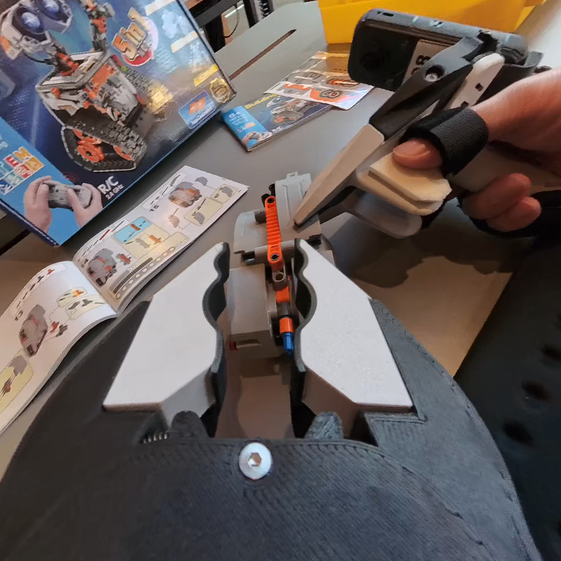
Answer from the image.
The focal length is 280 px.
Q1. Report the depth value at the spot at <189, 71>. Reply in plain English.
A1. Measured from the camera, the spot at <189, 71> is 34.5 centimeters away.

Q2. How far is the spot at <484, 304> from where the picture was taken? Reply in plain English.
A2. Looking through the camera, the spot at <484, 304> is about 17.9 centimeters away.

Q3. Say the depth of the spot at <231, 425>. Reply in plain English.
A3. The spot at <231, 425> has a depth from the camera of 17.4 centimeters.

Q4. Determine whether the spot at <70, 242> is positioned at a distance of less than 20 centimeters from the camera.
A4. No

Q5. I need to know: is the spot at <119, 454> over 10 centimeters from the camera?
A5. No

